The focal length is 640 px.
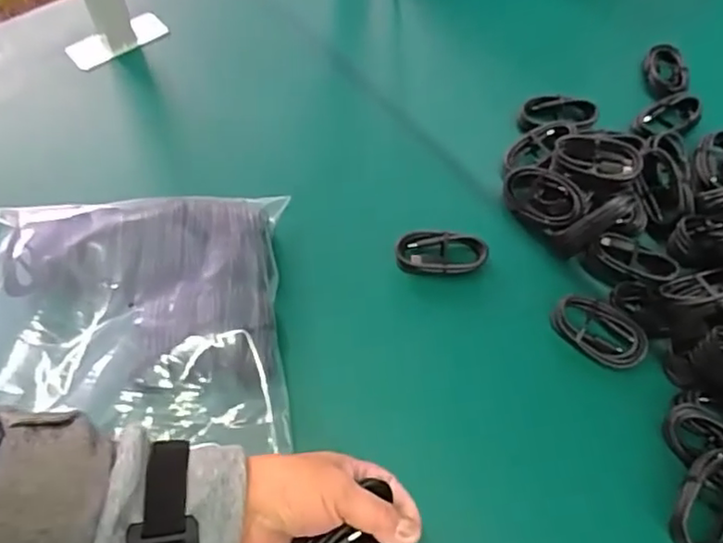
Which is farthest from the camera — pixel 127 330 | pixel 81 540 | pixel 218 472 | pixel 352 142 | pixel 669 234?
pixel 352 142

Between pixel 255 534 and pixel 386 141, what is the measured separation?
44.0cm

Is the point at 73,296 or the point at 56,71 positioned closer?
the point at 73,296

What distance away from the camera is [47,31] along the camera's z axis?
0.698 meters

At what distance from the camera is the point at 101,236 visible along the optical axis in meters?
0.509

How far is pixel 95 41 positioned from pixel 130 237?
298mm

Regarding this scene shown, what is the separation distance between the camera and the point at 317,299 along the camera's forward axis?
653 mm

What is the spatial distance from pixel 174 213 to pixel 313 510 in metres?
0.287

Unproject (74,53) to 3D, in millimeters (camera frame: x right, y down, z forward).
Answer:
(-303, -230, 685)

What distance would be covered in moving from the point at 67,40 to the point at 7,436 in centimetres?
51.4

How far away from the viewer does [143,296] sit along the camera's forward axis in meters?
0.484

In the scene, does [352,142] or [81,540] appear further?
[352,142]

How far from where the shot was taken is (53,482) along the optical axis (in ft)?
0.995

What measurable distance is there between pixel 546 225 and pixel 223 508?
369 mm

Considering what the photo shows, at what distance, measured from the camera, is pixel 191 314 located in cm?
48.1

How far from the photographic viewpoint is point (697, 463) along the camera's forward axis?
43.7 cm

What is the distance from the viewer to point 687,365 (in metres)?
0.491

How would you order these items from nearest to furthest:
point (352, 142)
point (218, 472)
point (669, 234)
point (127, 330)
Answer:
point (218, 472) < point (127, 330) < point (669, 234) < point (352, 142)

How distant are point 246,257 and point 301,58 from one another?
0.967ft

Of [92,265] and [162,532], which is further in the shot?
[92,265]

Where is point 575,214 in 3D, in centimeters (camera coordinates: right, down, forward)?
(18.6, -4.9, 55.0)

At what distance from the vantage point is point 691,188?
1.849 ft

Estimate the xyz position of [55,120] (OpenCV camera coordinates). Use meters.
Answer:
(-0.328, -0.161, 0.695)
